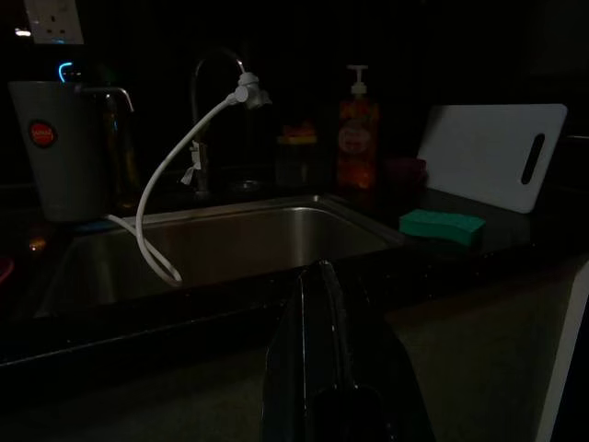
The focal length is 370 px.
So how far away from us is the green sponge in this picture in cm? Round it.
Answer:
54 cm
